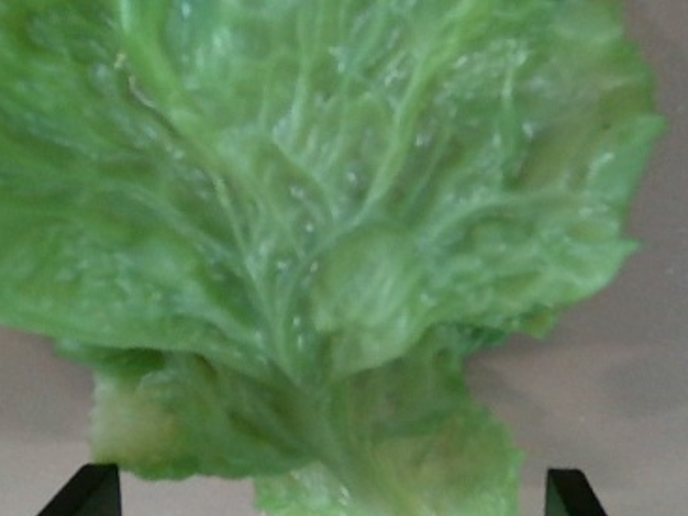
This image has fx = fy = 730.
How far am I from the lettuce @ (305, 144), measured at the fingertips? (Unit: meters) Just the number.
0.097
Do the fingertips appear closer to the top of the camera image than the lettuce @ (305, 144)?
no
